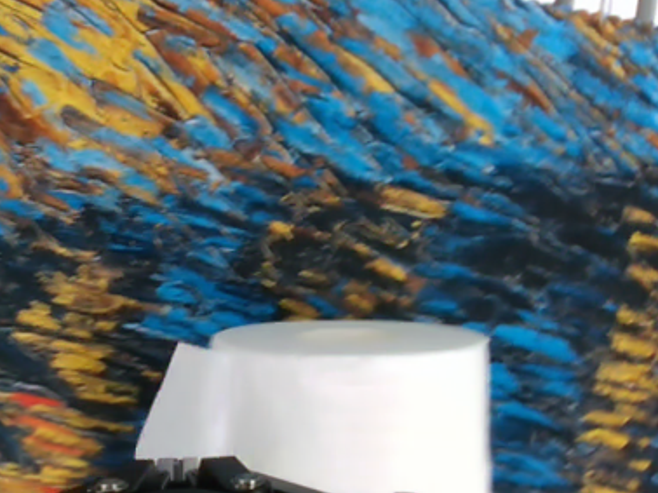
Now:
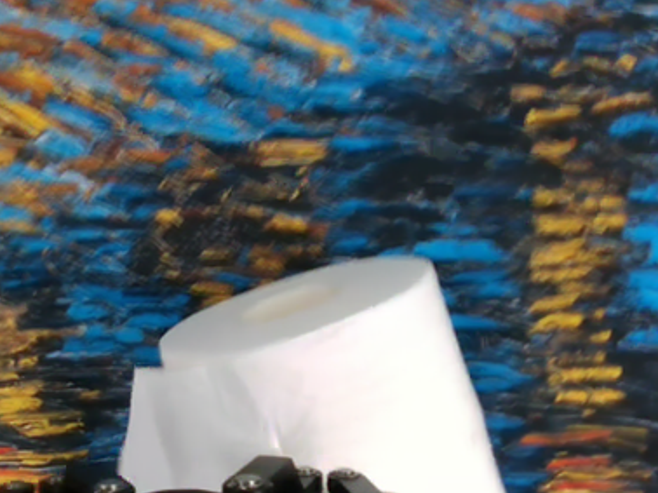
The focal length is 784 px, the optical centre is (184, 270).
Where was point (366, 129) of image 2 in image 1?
[488, 203]
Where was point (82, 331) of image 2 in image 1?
[165, 311]
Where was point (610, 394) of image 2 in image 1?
out of view
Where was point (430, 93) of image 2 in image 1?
[554, 187]
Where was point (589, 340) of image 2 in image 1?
[627, 465]
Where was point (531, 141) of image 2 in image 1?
[630, 261]
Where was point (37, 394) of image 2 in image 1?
[102, 359]
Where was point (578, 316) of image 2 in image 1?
[625, 438]
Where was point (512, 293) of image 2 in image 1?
[572, 397]
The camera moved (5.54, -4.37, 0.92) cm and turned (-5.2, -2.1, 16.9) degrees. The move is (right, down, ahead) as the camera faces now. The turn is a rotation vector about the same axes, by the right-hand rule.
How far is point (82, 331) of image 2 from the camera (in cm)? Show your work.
In image 1: (165, 311)
Lens distortion: small
Without the rotation = (165, 311) rotated by (5.2, 2.1, -16.9) degrees = (196, 240)
Parallax in x = 196 - 82 = 114 px
Pixels from centre = 196 - 184 = 12 px
Depth = (focal length * move right - pixels from centre * move ahead) / parallax = (784 * 5.54 - 12 * 0.92) / 114 = (4343.36 - 11.04) / 114 = 4332.32 / 114 = 38.0 cm
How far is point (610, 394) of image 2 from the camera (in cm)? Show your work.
In image 1: out of view, so can't triangulate
Depth by eye ~ 38.0 cm
